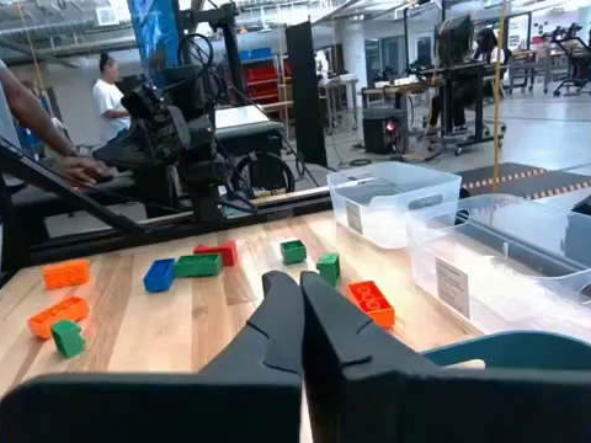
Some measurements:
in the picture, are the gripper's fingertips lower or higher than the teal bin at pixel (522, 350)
The gripper's fingertips are higher in the picture.
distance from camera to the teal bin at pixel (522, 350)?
Roughly 244 millimetres from the viewpoint.
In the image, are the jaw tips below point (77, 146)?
Yes.
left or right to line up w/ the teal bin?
Should be right.
